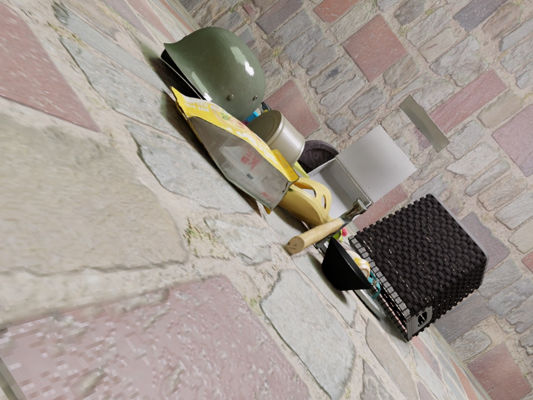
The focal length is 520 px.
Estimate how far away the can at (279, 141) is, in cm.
102.8
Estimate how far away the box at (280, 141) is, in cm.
125.4
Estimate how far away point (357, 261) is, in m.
1.06
